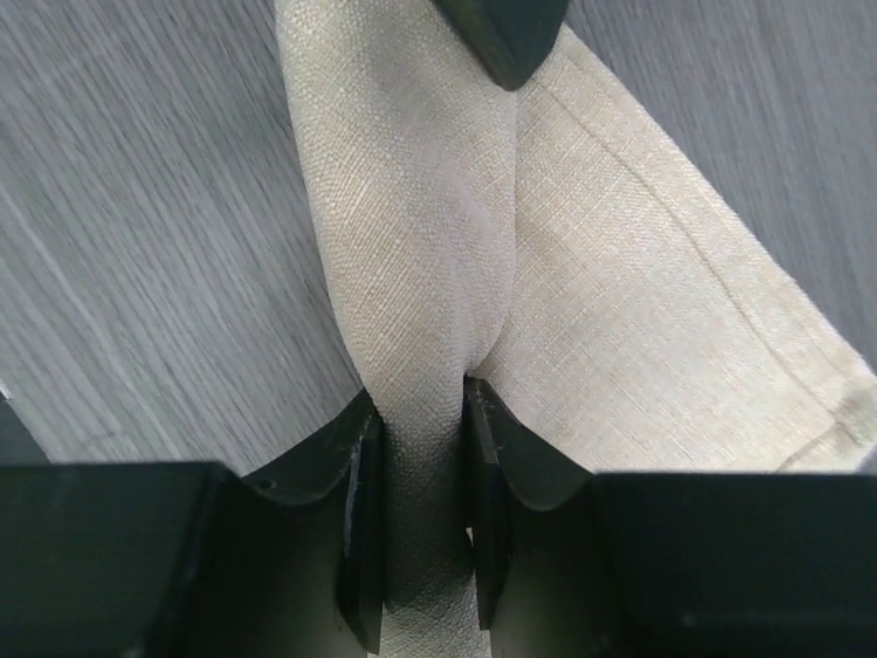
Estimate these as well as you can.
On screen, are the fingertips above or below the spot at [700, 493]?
Above.
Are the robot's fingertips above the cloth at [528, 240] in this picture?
No.
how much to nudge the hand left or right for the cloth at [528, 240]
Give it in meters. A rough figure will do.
0.03 meters right.
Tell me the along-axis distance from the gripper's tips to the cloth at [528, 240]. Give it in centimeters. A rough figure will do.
Roughly 3 centimeters.
